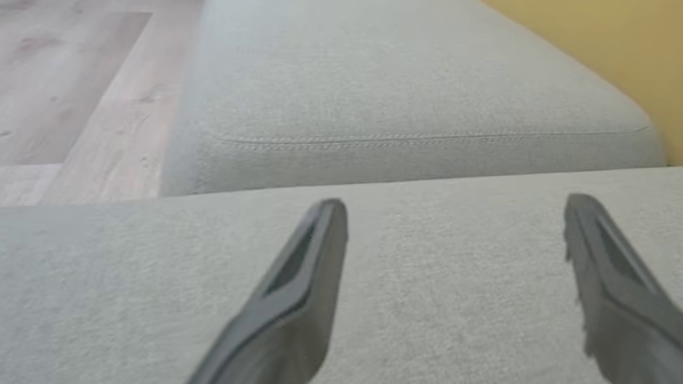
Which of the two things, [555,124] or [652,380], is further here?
[555,124]

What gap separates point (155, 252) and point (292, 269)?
9.66 inches

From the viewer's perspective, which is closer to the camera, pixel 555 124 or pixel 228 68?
pixel 555 124

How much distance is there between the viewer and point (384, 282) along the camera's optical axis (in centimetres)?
28.7

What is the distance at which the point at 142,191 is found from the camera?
1092mm

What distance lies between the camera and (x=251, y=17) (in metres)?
0.815

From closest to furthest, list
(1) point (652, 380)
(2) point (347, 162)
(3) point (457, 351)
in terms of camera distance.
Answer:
(1) point (652, 380) < (3) point (457, 351) < (2) point (347, 162)

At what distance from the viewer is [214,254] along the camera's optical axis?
0.316 metres

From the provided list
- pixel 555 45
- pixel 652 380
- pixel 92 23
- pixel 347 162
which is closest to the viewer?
pixel 652 380

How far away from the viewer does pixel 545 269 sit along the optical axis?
0.290 meters

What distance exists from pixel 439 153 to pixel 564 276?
0.284 m

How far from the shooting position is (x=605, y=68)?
0.774 m

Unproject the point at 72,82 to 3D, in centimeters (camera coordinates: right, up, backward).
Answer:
(-67.1, 28.0, -155.0)

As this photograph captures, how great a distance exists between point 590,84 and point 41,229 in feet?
1.977

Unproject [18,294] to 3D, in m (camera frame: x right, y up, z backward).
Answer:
(-0.148, -0.047, -0.292)

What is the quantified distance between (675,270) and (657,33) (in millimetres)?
507

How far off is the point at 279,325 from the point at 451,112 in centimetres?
52.0

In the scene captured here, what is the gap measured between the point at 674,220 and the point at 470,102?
0.290 metres

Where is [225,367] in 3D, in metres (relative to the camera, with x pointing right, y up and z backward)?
(-0.014, -0.022, -0.074)

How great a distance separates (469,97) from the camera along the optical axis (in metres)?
0.594

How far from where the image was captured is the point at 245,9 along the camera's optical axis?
2.857ft

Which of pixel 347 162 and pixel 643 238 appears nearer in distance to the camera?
pixel 643 238

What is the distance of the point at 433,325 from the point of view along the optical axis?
25.7 centimetres
